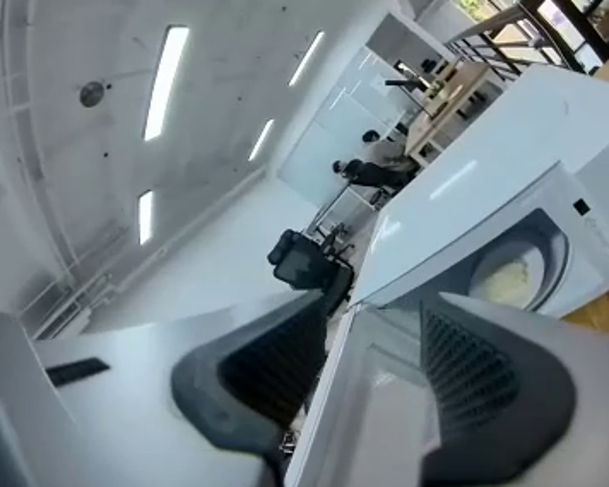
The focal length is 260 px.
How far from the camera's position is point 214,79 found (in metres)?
3.693

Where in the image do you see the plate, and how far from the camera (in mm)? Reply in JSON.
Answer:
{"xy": [510, 279], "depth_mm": 361}

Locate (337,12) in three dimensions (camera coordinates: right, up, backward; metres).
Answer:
(0.425, 4.556, -3.839)

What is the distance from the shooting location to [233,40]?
10.568ft

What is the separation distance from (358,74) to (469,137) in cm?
520.1

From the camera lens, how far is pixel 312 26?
404.5cm

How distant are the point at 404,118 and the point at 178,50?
422.4 centimetres

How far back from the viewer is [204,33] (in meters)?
2.715

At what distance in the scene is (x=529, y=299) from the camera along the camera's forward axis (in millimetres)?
311

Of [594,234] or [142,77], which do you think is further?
[142,77]

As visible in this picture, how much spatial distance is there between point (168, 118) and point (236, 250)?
2927 millimetres

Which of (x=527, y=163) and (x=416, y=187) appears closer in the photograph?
(x=527, y=163)

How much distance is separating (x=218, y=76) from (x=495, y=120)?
457.3cm

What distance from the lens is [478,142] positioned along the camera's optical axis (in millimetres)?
312

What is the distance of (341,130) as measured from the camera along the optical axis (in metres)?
5.150

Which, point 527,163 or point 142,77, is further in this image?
point 142,77

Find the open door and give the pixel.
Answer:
(370, 457)

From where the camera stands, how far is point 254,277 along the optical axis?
5.528m

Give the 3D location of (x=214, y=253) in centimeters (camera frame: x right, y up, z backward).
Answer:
(-186.3, -25.0, -558.3)
